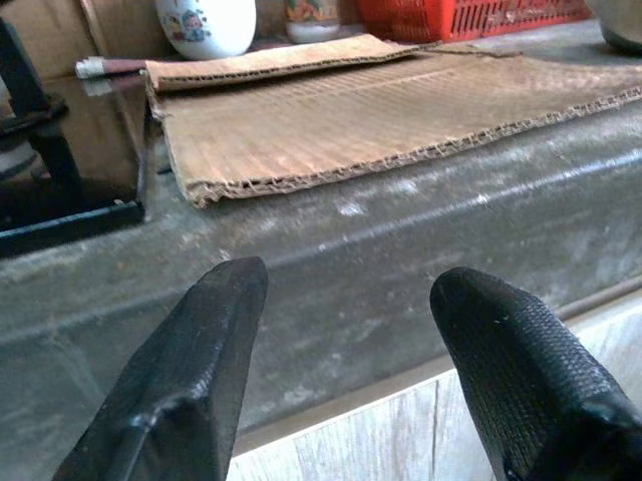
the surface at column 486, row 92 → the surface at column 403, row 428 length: 19.3cm.
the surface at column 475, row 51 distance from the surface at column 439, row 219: 29.4cm.
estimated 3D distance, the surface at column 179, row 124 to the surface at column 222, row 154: 7.0cm.
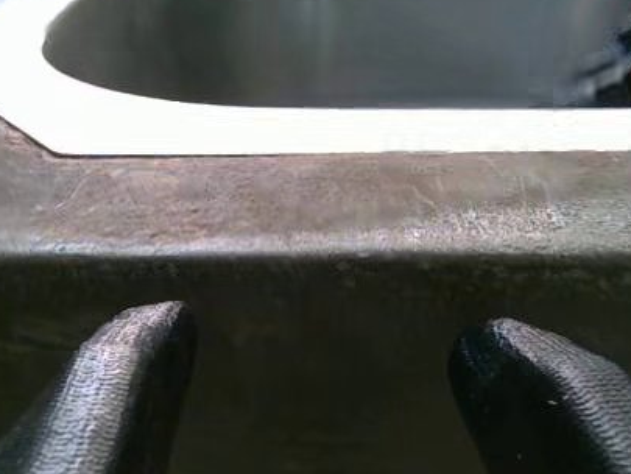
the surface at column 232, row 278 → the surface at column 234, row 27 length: 43.3cm.
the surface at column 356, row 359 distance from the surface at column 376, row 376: 0.6cm.
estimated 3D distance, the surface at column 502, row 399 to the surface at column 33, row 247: 7.8cm.
